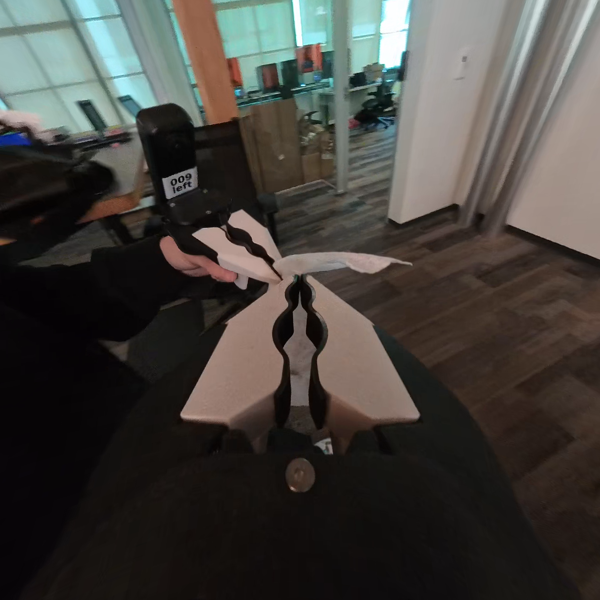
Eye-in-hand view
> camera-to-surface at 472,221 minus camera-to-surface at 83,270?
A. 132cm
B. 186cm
B.
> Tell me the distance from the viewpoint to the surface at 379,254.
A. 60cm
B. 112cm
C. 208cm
C.
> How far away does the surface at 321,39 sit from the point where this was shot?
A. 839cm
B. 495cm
B.
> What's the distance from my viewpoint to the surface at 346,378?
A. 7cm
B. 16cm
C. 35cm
A.
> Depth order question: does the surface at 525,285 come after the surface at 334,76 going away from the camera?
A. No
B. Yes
A.
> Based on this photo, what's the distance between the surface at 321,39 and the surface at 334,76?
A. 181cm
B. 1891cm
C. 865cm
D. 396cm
D.
